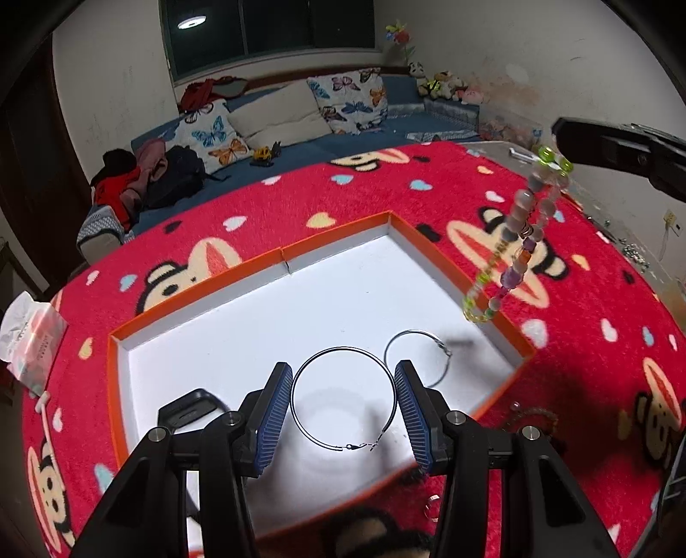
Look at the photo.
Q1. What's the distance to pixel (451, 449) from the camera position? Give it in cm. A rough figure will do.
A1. about 7 centimetres

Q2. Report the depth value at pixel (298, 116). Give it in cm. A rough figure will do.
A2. about 138 centimetres

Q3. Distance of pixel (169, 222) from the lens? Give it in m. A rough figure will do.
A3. about 0.33 metres

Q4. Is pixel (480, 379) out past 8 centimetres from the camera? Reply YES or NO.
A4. YES

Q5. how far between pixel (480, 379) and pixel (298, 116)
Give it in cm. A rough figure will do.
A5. about 176 centimetres

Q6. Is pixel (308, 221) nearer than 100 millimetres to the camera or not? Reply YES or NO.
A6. NO

